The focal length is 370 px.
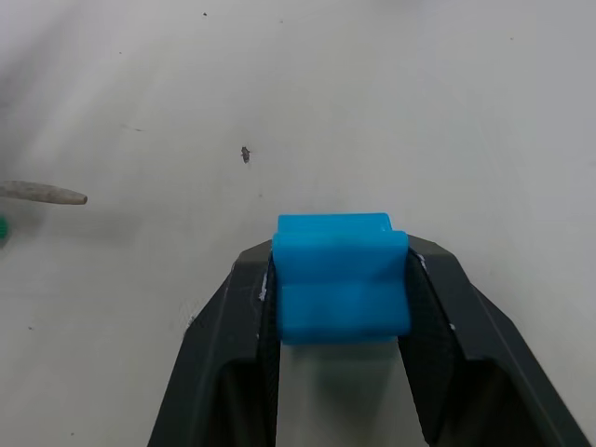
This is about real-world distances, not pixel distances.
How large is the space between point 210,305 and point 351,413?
0.158 ft

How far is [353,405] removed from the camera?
9.0 centimetres

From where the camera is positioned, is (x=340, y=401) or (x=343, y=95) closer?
(x=340, y=401)

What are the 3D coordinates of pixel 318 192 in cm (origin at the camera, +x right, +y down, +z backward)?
(0.7, -1.0, -12.4)

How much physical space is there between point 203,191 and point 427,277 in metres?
0.086

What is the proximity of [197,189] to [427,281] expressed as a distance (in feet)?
0.290

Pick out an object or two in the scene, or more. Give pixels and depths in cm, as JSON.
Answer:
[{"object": "blue block", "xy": [341, 276], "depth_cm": 8.0}]

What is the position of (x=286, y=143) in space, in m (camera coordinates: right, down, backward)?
(-0.004, -0.029, -0.136)

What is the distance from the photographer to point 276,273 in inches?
3.14

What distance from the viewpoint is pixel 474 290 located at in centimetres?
6.6

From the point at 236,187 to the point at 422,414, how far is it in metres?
0.089

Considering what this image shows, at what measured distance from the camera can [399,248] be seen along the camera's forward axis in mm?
80

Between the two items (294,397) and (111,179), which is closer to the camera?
(294,397)

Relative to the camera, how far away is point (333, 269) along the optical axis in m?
0.079

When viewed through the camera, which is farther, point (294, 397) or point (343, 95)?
point (343, 95)

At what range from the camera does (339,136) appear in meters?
0.136

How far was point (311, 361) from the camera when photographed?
0.095m

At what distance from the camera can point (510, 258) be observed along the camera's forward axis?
0.104 m
